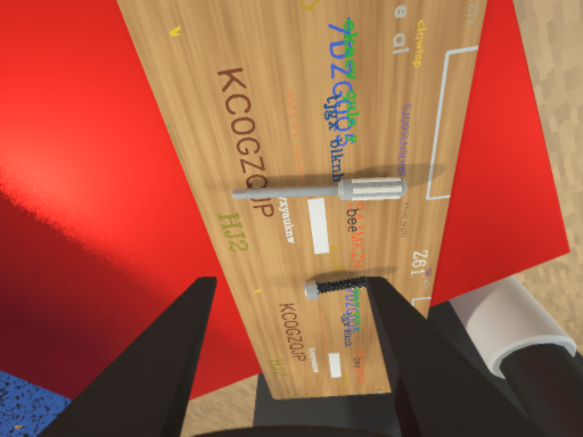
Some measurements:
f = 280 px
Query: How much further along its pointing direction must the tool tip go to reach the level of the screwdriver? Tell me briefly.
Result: Looks like 9.0 centimeters.
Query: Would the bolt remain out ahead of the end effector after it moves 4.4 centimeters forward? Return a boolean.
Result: True
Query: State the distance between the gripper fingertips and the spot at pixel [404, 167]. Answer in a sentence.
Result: That's about 13.6 centimeters.
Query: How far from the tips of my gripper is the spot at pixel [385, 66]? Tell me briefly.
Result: Around 14.2 centimeters, I'd say.
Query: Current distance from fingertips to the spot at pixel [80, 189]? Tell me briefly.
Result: Roughly 20.2 centimeters.
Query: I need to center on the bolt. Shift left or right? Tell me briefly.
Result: Going by the photo, right.
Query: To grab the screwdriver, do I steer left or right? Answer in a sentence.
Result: That's right.
